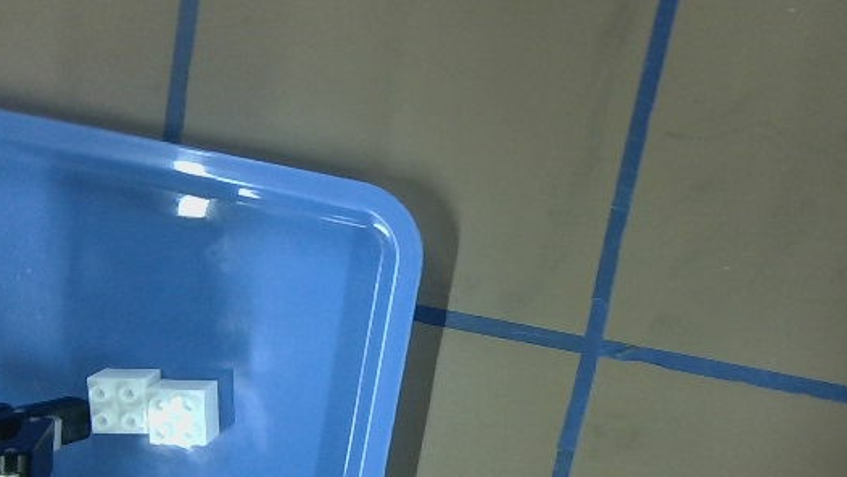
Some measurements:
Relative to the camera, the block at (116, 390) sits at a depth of 16.0 inches.
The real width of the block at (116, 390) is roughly 1.2 inches.
